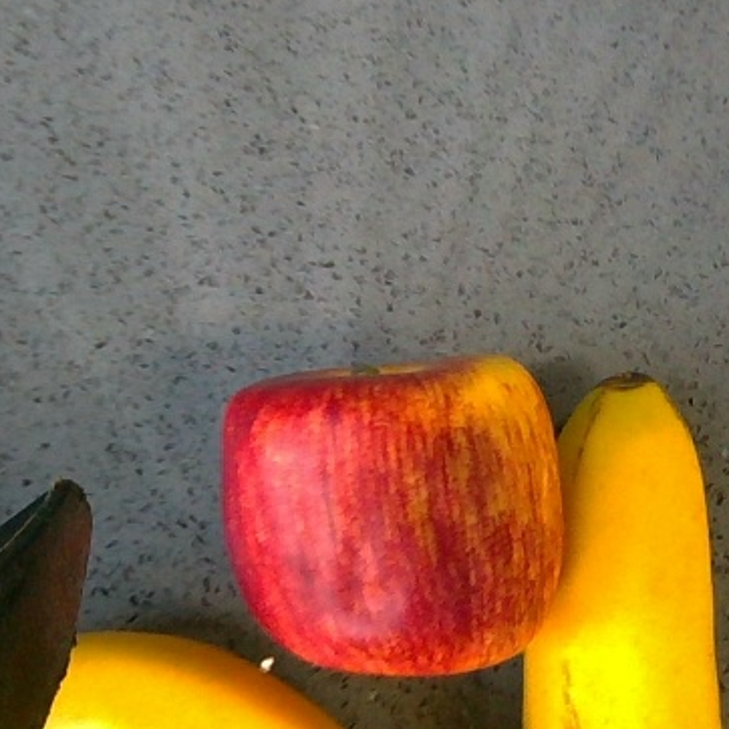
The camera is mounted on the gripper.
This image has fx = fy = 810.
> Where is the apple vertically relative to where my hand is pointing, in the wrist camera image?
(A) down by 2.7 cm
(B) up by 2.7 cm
A
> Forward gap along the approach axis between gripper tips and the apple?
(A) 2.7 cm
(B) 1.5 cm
A
